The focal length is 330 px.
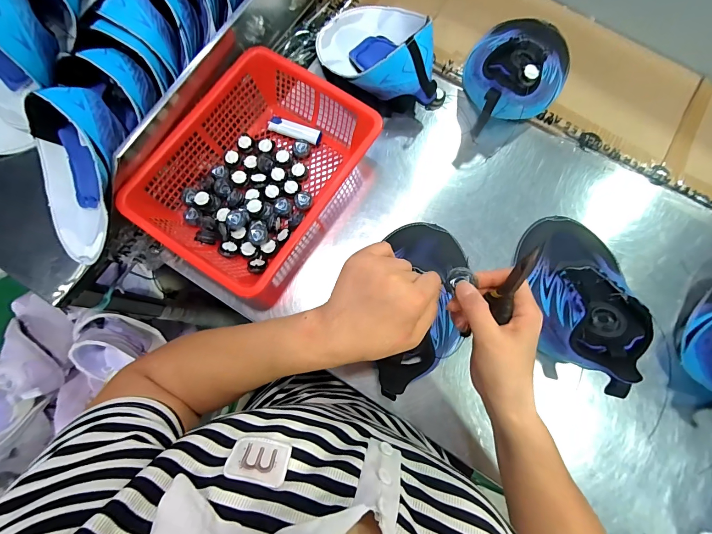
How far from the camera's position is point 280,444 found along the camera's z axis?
0.777 feet

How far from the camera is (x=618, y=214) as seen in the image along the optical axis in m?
0.486

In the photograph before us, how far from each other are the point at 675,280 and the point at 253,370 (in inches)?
22.36

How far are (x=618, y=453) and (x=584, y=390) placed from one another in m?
0.080

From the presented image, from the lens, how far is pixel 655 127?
52.1 cm

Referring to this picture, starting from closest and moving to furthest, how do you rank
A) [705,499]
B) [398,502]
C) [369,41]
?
[398,502]
[705,499]
[369,41]

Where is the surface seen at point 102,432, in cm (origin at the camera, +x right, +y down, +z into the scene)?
(-18.1, 11.8, 23.3)

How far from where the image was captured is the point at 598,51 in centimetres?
53.6

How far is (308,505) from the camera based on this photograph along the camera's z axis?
0.210 m

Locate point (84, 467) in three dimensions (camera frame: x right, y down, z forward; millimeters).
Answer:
(-174, 128, 209)

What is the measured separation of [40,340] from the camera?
0.679 meters

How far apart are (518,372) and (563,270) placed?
0.230 meters

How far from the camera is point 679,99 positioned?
0.529 m

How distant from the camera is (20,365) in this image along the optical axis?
0.601m

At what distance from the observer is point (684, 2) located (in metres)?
0.542

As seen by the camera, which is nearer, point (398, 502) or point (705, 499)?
point (398, 502)

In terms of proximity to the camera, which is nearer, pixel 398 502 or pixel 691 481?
pixel 398 502

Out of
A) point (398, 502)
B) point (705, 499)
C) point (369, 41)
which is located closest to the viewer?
point (398, 502)

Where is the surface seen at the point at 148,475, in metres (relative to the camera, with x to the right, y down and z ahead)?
(-0.124, 0.125, 0.195)

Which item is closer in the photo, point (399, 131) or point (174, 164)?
point (174, 164)

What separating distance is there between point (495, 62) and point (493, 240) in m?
0.259

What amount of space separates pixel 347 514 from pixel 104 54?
0.565m

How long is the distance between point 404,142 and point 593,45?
35.8 centimetres
